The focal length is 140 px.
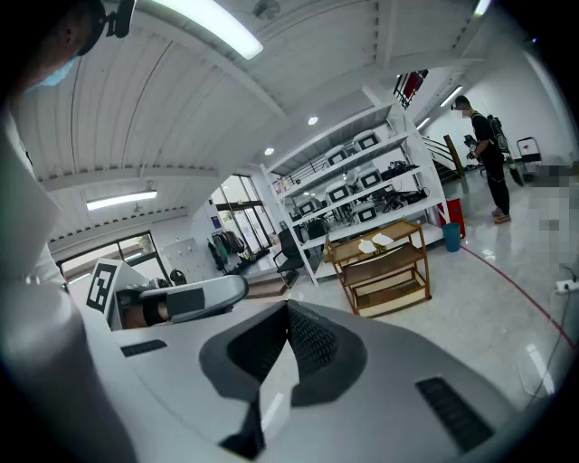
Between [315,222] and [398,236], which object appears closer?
[398,236]

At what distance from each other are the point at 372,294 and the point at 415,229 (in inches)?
31.95

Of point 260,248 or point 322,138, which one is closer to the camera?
point 322,138

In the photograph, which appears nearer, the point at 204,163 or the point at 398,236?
the point at 398,236

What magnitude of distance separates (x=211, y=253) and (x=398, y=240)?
4689 millimetres

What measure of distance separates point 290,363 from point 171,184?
3696 millimetres

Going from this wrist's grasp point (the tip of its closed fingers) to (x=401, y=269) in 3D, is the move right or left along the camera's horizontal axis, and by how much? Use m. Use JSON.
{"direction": "right", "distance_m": 1.109}

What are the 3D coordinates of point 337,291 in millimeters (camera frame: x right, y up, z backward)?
(639, -720, -1651)

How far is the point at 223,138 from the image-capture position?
2.009 metres

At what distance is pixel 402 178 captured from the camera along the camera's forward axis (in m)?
1.209

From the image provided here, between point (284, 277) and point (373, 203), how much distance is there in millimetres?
1905

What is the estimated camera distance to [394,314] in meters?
0.898

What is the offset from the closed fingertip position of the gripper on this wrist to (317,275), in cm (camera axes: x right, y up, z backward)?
(44.7, -53.5, -187.4)

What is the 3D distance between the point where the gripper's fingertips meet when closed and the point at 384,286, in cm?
152.4

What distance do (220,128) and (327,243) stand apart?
238.5 cm

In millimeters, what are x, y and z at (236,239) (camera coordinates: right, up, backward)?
(-1796, -112, -4590)

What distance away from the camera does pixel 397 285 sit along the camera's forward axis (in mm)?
1113

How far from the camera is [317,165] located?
2262 mm

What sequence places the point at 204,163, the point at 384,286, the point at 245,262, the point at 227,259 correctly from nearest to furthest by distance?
the point at 384,286 → the point at 204,163 → the point at 227,259 → the point at 245,262

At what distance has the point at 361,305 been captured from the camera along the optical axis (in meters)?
1.159

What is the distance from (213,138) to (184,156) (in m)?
0.617

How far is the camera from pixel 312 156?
202.4 cm

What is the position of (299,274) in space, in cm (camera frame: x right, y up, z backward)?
(23.2, -78.1, -272.2)

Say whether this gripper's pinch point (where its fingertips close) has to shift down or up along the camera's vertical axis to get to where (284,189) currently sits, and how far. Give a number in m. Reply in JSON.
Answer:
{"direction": "up", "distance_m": 0.700}

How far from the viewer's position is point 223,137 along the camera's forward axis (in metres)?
1.982

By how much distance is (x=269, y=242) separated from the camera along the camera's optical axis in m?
6.679

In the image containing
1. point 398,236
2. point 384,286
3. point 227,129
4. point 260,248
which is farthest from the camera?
point 260,248
